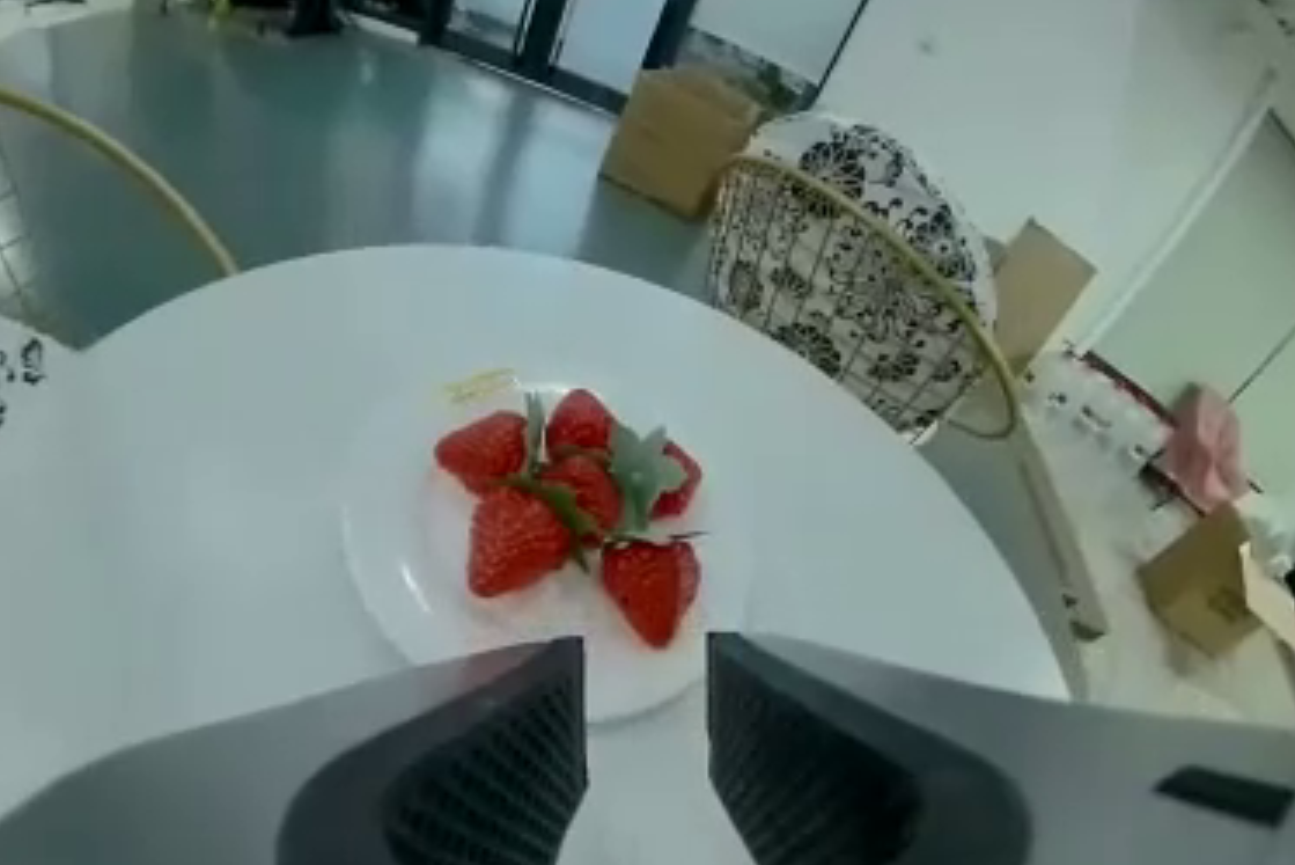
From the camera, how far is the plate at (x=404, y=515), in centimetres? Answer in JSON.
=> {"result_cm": 16.4}
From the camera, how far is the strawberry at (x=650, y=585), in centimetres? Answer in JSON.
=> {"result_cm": 15.5}
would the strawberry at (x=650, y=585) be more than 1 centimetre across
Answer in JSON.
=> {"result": true}
